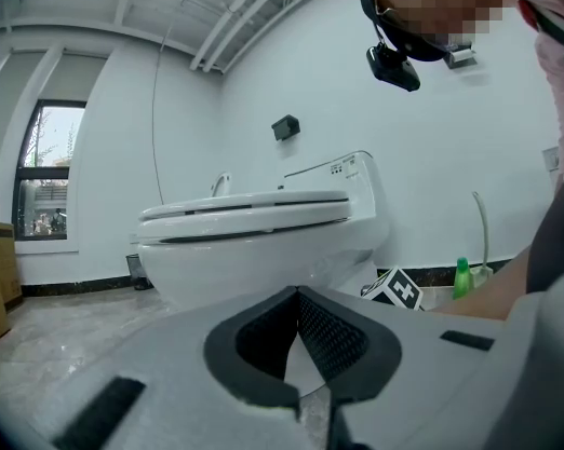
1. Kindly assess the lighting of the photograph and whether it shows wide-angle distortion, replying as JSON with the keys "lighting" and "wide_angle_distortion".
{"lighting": "bright", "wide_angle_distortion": true}
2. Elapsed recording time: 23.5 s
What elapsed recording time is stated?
23.5 s
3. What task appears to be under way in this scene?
Possibly a bathroom cleaning task.
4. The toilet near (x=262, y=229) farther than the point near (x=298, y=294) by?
around 8.2 centimetres
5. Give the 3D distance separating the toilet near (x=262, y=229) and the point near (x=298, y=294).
around 9.7 centimetres
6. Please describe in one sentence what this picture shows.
A wide-angle view from a gripper shows a white toilet in a white-walled room, with a window to the left and a partly visible person to the right.
